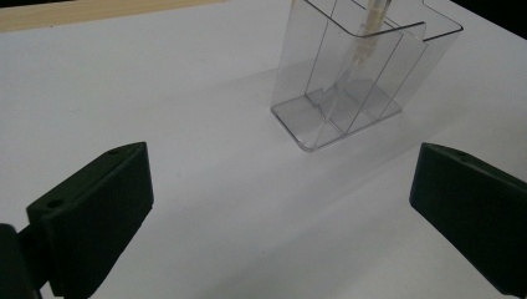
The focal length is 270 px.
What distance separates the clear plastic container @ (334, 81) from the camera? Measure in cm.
around 16.8 centimeters
